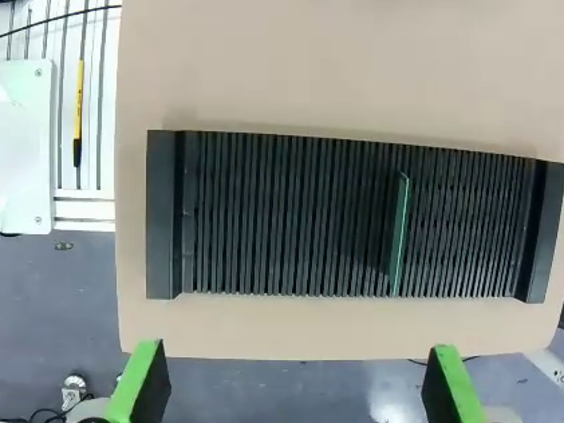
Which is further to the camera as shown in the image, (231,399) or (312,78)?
(231,399)

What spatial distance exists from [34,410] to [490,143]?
5.712ft

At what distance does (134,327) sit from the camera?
0.547 meters

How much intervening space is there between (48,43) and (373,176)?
1.558ft

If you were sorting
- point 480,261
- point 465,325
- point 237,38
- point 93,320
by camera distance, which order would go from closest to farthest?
point 237,38, point 480,261, point 465,325, point 93,320

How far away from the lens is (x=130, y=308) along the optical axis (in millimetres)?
541

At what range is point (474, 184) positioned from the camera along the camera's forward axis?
52.8 cm

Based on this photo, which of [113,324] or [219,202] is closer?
[219,202]

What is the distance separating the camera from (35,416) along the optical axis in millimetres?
1529

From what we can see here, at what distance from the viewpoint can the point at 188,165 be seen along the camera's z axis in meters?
0.490

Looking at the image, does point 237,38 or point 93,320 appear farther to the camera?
point 93,320

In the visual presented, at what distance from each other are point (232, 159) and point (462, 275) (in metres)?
0.304

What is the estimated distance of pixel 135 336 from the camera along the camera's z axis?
550 millimetres

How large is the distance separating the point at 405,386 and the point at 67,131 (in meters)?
1.463

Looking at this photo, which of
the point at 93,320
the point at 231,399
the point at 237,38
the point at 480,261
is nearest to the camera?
the point at 237,38

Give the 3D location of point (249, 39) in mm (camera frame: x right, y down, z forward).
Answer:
(-35, -186, 496)

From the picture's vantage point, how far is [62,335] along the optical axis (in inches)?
58.11

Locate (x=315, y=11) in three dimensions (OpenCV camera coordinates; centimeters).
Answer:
(3.6, -21.9, 49.5)

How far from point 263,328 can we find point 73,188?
335 millimetres

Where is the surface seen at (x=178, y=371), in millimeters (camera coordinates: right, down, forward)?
(-349, 539, 1537)

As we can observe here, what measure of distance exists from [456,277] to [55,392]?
59.90 inches

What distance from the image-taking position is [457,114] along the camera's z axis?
0.533 meters

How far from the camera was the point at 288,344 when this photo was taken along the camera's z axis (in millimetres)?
568
